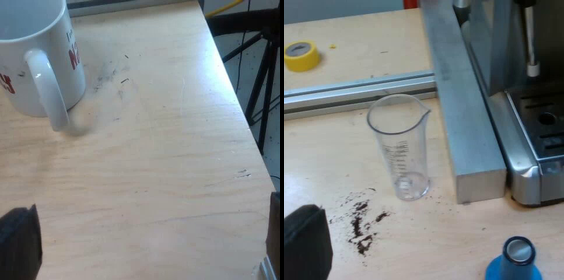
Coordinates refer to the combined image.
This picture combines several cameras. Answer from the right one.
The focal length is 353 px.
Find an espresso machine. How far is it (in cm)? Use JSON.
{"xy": [554, 87], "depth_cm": 41.8}
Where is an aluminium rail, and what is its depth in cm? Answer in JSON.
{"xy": [339, 93], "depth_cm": 49.6}
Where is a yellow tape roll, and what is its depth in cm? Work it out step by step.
Pixel: (301, 55)
Opposite edges: (284, 62), (318, 50)
Apparent span = √((318 - 284)² + (62 - 50)²) = 36 px
Physical span ≈ 5.7 cm
Depth = focal length × physical span / apparent span = 353 × 5.7 / 36 = 55.9 cm
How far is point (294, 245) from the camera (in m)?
0.100
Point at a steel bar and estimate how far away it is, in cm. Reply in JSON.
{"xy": [461, 105], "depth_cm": 42.0}
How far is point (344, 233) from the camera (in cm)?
37.5
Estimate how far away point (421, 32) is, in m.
0.634
